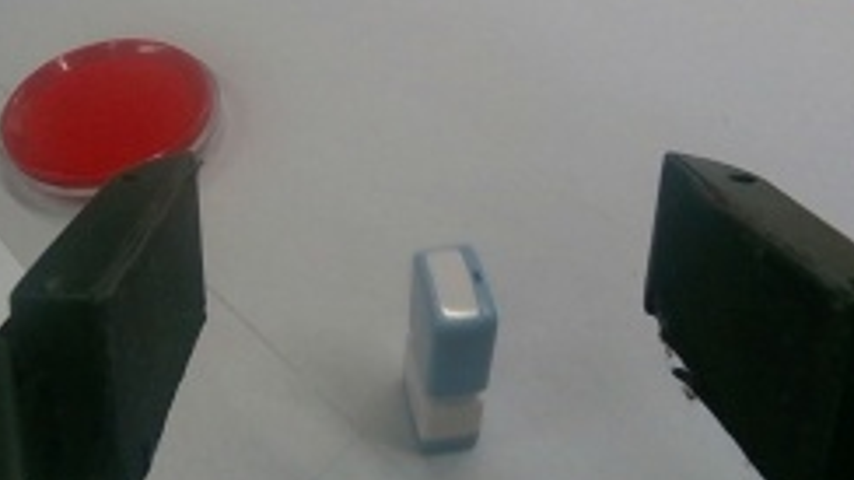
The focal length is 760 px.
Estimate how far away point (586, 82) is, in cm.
30.1
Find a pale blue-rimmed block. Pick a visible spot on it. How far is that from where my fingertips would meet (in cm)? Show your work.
Where the fingertips would meet: at (419, 208), depth ≈ 11.2 cm
Pale blue-rimmed block: at (456, 320), depth ≈ 16.0 cm
Ahead = object depth - fingertip depth = 16.0 - 11.2 = 4.8 cm
Right of the fingertips ≈ 1.2 cm
Down from the fingertips ≈ 2.6 cm
Distance = √(ahead² + right² + down²) = √(4.8² + 1.2² + 2.6²) = 5.6 cm
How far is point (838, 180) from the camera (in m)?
0.263
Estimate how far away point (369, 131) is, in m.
0.284
